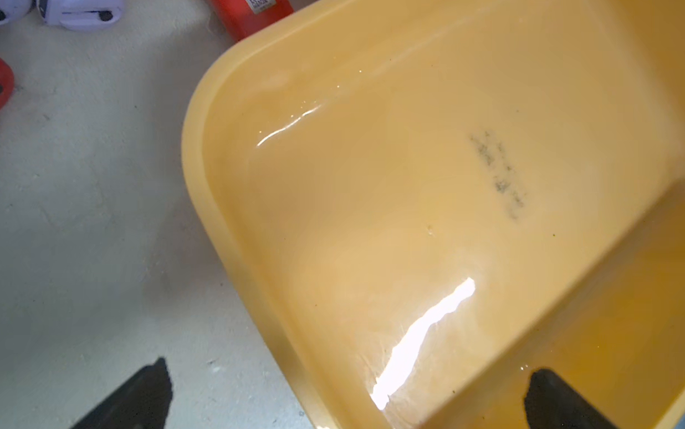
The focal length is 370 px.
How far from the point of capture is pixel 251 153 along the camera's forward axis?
217mm

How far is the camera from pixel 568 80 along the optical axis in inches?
10.71

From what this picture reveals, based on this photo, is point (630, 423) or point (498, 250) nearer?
point (630, 423)

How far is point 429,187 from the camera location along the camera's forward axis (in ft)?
0.78

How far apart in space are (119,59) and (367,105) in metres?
0.14

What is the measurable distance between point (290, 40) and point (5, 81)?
14.4 cm

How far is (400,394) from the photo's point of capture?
22.7cm

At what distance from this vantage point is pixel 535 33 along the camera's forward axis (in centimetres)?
26.7

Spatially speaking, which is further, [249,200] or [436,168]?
[436,168]

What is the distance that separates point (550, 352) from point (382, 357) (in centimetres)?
11.2

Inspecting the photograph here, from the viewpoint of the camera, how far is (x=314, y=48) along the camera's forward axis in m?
0.18

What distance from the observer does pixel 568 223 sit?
263 mm

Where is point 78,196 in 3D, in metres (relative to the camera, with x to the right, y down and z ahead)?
(-0.138, -0.010, 0.199)

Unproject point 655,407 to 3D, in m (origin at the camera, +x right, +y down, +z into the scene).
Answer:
(0.156, 0.089, 0.189)

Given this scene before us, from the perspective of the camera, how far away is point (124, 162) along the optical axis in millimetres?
205

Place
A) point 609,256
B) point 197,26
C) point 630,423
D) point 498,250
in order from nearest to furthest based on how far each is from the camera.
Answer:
point 630,423 < point 197,26 < point 498,250 < point 609,256

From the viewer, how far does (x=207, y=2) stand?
222mm

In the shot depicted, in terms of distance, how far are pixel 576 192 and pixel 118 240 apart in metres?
0.30

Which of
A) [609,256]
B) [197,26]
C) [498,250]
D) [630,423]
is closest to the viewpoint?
[630,423]

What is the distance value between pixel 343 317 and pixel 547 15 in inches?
10.18

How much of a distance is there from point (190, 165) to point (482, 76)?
20.5cm

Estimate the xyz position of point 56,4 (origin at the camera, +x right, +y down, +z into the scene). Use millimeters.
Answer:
(-137, -95, 174)

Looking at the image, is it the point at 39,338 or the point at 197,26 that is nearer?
the point at 39,338
